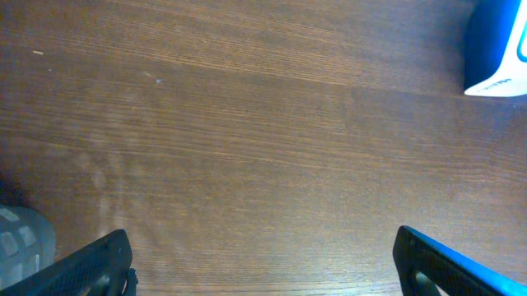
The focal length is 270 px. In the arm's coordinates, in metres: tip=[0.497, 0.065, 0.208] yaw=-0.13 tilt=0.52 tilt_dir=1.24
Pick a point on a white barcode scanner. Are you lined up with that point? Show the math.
White barcode scanner: at (496, 31)
Where the gripper would land: (241, 187)
Error right in the picture ≈ 0.283 m
Error up in the picture ≈ 0.180 m
Picture right, in the arm's axes = (cos(yaw), sin(yaw)) = (cos(-0.13), sin(-0.13)) = (0.992, -0.130)
Picture up, in the arm's axes = (-sin(yaw), cos(yaw)) = (0.130, 0.992)
Move = error right * picture right + error up * picture up = 0.283 * (0.992, -0.130) + 0.180 * (0.130, 0.992) = (0.304, 0.142) m
Target = tip + move = (0.497, 0.065) + (0.304, 0.142) = (0.801, 0.207) m
Length of the move = sqrt(0.304^2 + 0.142^2) = 0.336 m
Lined up (within 0.02 m)? 0.336 >= 0.02, so no
